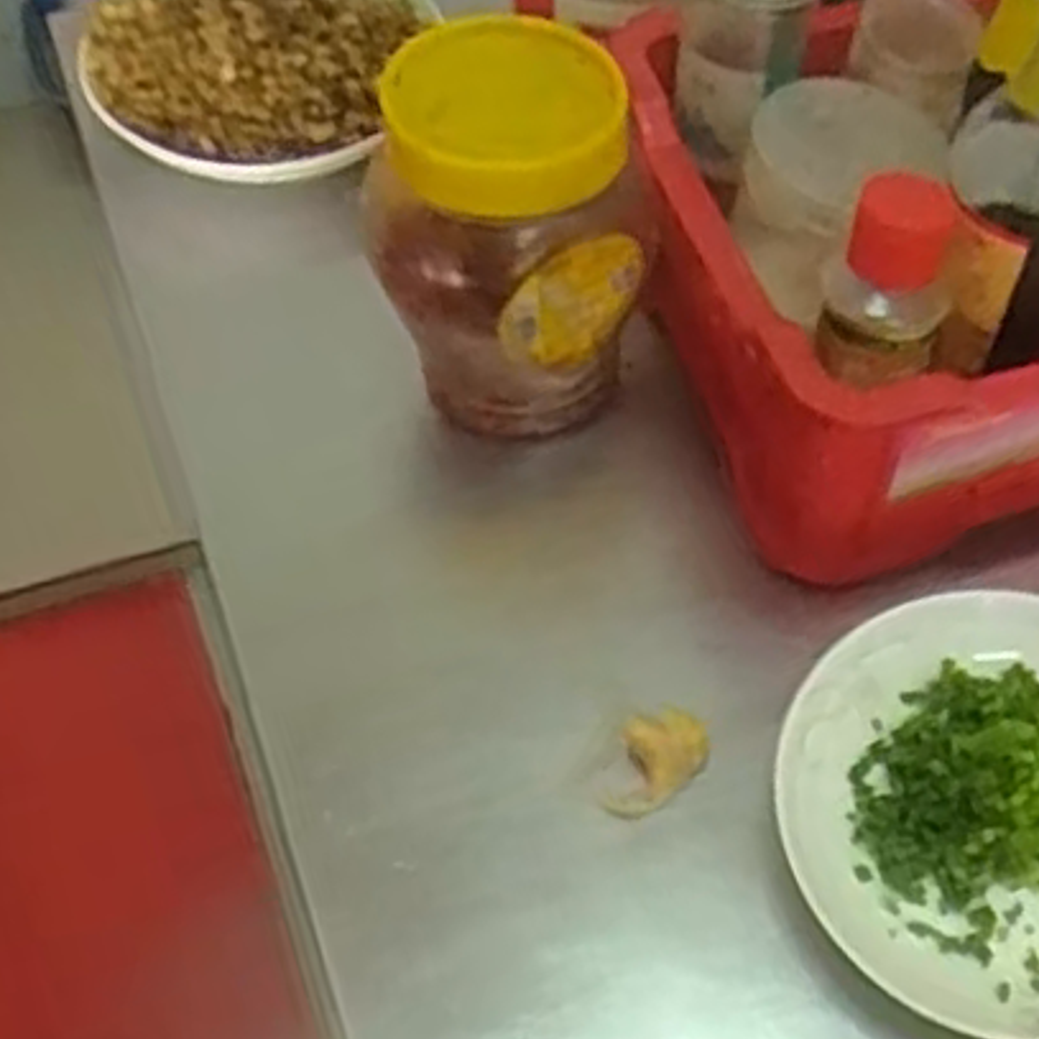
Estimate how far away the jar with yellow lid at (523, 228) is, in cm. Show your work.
Endpoints: (477, 17), (536, 440)
Physical size ~ 18.1 cm
Size in pixels = sqrt((536 - 477)**2 + (440 - 17)**2) = 427 px
Focal length ~ 1460 px
Depth = focal length * physical size / size in pixels = 1460 * 18.1 / 427 = 61.9 cm
